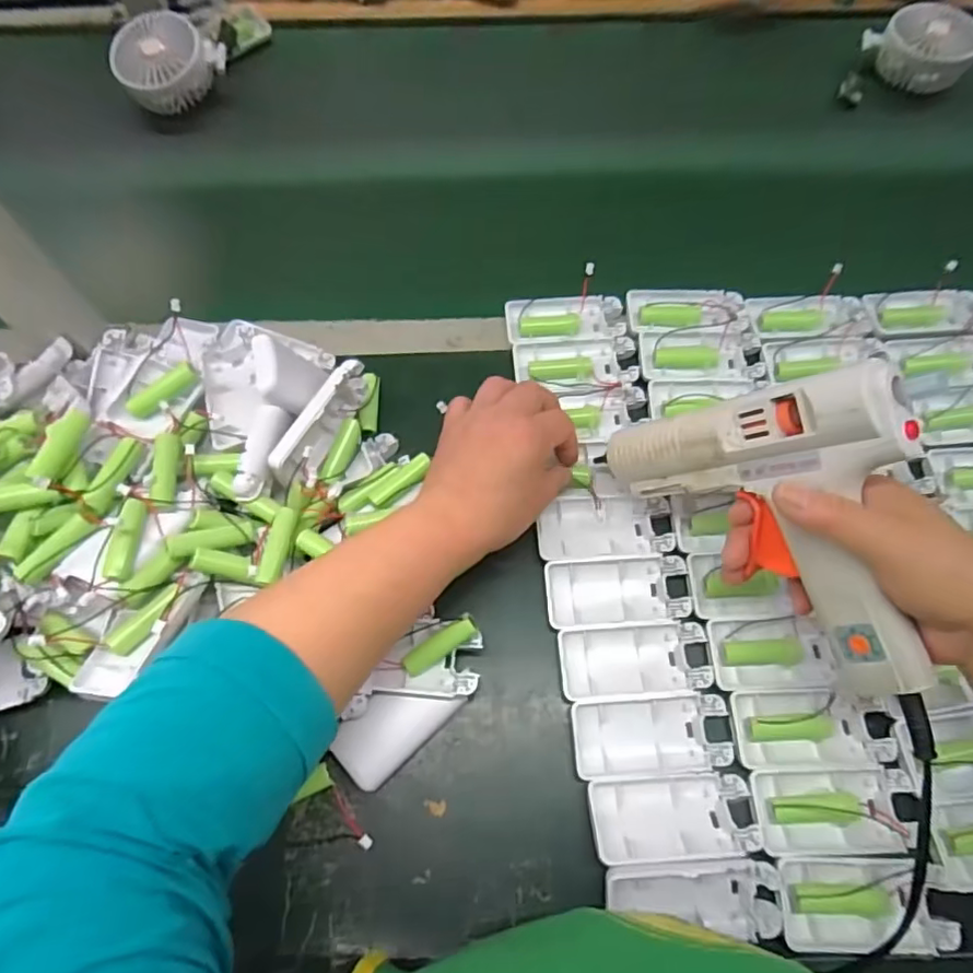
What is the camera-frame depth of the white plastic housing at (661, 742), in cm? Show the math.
Edge pixels: (573, 742), (730, 729)
Actual size across the view ≈ 9.7 cm
Size in pixels = √((730 - 573)² + (742 - 729)²) = 158 px
Focal length ≈ 630 px
Distance = focal length · actual size / size in pixels = 630 · 9.7 / 158 = 38.7 cm
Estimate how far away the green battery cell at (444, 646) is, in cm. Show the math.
Edge pixels: (404, 670), (474, 621)
Actual size across the view ≈ 5.3 cm
Size in pixels = √((474 - 404)² + (670 - 621)²) = 85 px
Distance = focal length · actual size / size in pixels = 630 · 5.3 / 85 = 39.3 cm
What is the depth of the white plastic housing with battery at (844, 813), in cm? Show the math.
Edge pixels: (755, 814), (918, 810)
Actual size across the view ≈ 9.7 cm
Size in pixels = √((918 - 755)² + (814 - 810)²) = 163 px
Distance = focal length · actual size / size in pixels = 630 · 9.7 / 163 = 37.5 cm
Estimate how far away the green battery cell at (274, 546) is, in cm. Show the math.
Edge pixels: (289, 507), (262, 586)
Actual size across the view ≈ 5.2 cm
Size in pixels = √((289 - 262)² + (586 - 507)²) = 83 px
Distance = focal length · actual size / size in pixels = 630 · 5.2 / 83 = 39.5 cm
